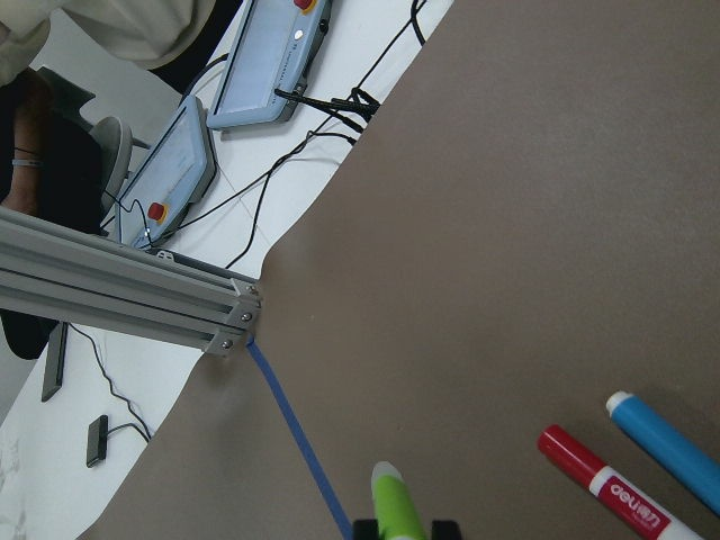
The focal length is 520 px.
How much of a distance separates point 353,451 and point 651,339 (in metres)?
0.192

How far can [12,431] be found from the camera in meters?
1.227

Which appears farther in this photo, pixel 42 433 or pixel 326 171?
pixel 42 433

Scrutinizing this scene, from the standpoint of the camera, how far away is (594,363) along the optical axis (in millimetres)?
245

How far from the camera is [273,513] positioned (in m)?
0.375

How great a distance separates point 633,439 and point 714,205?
0.108 m

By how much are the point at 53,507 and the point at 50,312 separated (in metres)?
0.765

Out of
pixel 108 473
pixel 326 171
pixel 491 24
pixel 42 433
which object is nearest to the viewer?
pixel 491 24

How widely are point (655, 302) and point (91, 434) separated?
0.900 metres

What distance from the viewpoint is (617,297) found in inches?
9.66

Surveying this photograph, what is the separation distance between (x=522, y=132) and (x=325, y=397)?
217mm

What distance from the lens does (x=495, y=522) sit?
260 millimetres

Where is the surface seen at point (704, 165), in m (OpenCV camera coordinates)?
(0.155, -0.046, 0.233)

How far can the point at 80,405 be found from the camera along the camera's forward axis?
3.165ft

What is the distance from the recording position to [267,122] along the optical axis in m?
0.697

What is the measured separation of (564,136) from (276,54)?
518mm

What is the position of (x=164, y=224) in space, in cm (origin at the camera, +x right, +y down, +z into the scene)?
(-30.8, -6.9, 81.7)

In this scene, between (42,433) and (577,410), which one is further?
(42,433)

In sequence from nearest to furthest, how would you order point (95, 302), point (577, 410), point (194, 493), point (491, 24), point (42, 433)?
1. point (577, 410)
2. point (491, 24)
3. point (95, 302)
4. point (194, 493)
5. point (42, 433)

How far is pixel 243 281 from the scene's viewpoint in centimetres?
47.5

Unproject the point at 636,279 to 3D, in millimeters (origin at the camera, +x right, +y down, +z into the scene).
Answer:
(128, 5, 241)

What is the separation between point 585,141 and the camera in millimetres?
276

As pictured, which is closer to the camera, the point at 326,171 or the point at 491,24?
the point at 491,24
